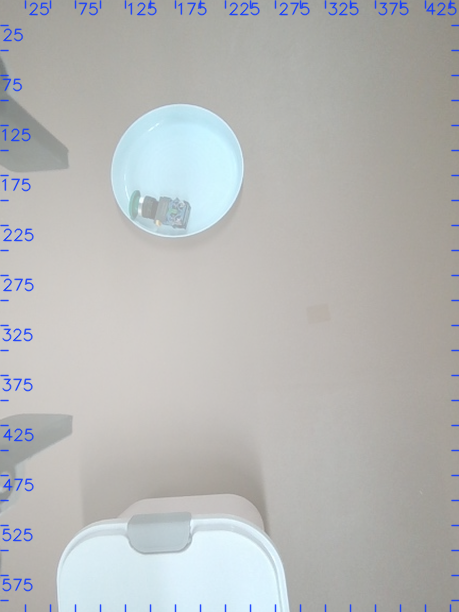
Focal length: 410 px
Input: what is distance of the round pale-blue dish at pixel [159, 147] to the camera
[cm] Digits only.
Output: 58.5
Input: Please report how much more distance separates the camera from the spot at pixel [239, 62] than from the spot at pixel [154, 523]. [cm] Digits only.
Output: 18.5
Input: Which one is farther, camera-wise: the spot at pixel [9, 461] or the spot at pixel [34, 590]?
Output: spot at pixel [34, 590]
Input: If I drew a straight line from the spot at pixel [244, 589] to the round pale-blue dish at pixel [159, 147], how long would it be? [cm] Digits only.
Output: 54.8
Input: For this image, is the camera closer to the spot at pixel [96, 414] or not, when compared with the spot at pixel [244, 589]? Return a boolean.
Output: false
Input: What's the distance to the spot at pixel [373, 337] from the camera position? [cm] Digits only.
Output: 53.8
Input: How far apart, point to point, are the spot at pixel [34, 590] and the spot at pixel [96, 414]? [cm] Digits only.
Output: 26.0
